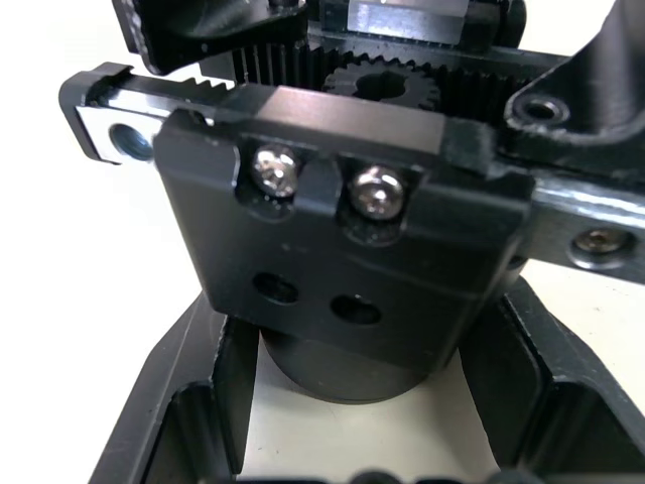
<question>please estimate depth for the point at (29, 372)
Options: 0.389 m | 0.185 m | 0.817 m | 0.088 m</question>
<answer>0.088 m</answer>
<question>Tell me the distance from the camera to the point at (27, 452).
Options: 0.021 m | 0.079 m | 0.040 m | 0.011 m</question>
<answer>0.079 m</answer>
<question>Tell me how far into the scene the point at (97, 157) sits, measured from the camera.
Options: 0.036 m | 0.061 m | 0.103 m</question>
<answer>0.061 m</answer>
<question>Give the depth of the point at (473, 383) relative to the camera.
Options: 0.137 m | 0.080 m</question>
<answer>0.080 m</answer>
